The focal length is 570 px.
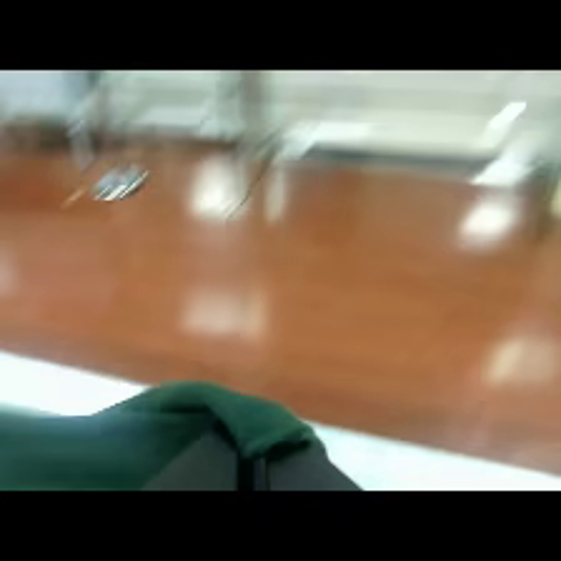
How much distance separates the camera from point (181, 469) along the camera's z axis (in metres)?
0.142

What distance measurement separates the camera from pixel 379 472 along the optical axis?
82.2 cm
